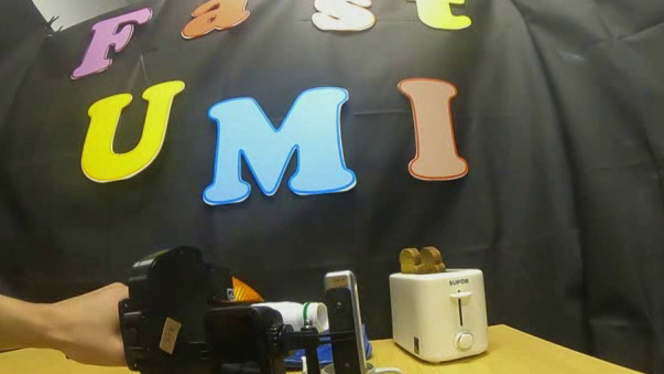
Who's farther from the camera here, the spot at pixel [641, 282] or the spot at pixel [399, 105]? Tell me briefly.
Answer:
The spot at pixel [399, 105] sits farther back.
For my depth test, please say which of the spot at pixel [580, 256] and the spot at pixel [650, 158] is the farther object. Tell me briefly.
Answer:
The spot at pixel [580, 256] is more distant.
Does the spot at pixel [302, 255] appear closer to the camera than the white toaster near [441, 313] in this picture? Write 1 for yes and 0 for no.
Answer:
0
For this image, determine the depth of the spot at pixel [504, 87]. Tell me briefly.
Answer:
The depth is 85.7 cm.
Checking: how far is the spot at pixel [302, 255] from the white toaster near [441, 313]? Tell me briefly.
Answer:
About 36.7 cm, straight-line.
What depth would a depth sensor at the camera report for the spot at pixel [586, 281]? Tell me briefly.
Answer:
I'd estimate 56.5 cm.
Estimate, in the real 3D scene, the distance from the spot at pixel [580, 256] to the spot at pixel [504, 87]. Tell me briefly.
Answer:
Close to 55.0 cm.
